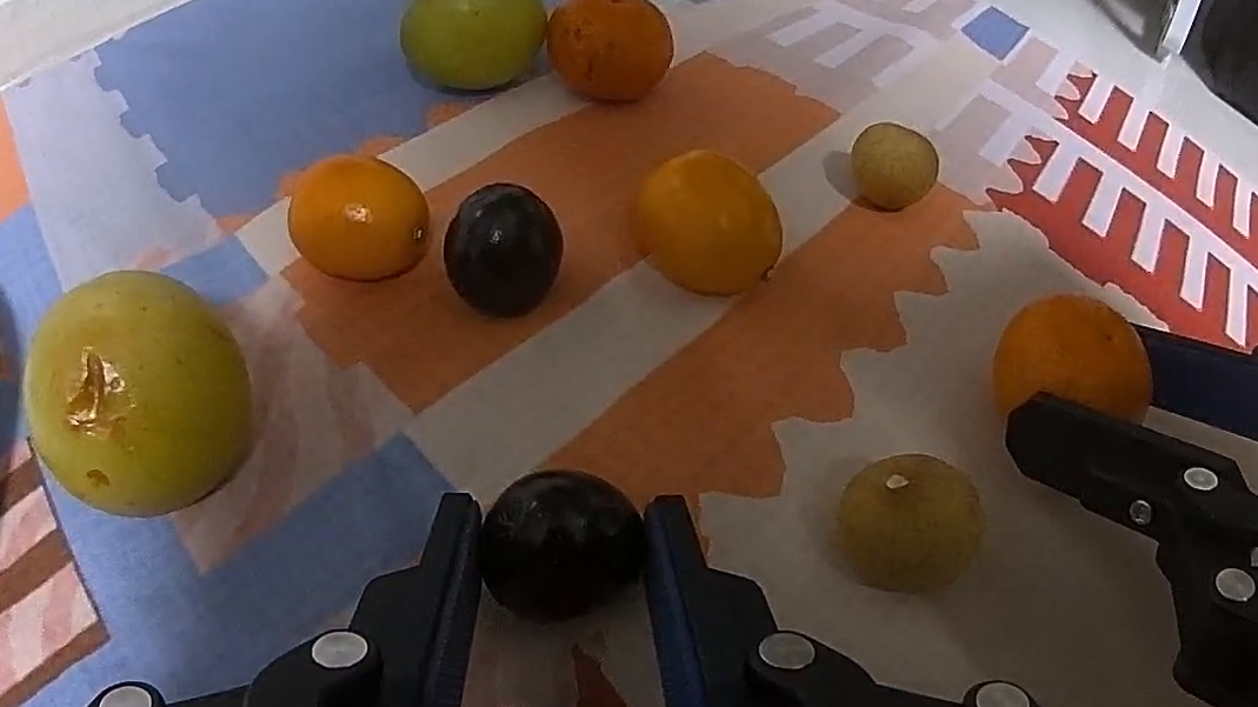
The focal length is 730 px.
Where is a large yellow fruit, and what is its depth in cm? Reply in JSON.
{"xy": [134, 389], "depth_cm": 10.8}
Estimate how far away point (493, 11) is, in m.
0.206
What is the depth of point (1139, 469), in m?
0.098
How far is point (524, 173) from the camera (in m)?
0.205
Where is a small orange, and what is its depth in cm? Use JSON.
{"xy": [357, 215], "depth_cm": 16.1}
